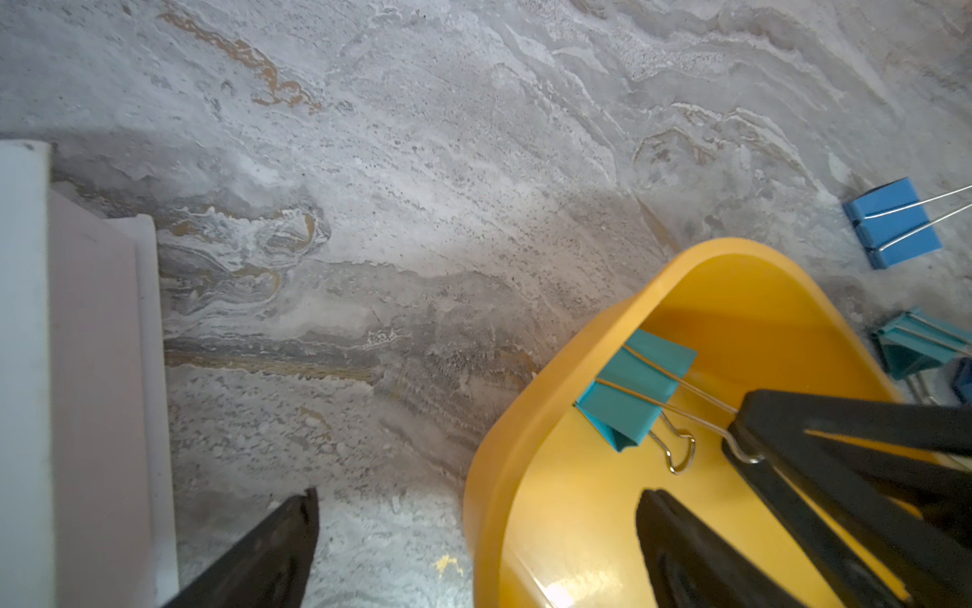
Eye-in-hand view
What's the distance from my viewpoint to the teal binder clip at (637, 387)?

0.143 m

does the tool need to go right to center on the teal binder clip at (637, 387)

Yes

